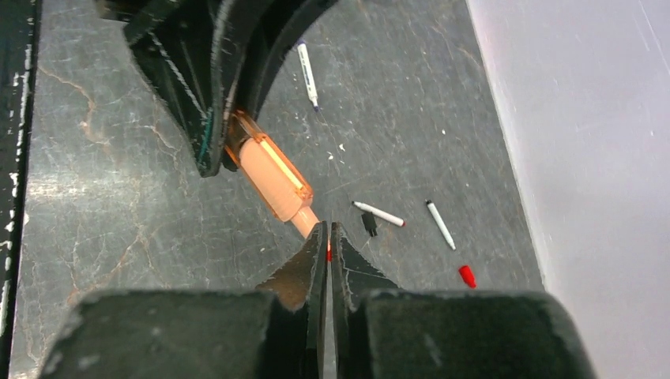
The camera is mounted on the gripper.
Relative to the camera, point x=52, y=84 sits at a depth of 36.1 cm.
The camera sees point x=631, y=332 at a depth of 49.6 cm.
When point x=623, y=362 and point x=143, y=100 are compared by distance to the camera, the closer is point x=143, y=100.
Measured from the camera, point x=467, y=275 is 50.5 cm away.
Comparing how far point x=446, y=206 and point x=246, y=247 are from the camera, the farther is point x=446, y=206.
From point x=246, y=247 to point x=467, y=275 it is 32.4 cm.
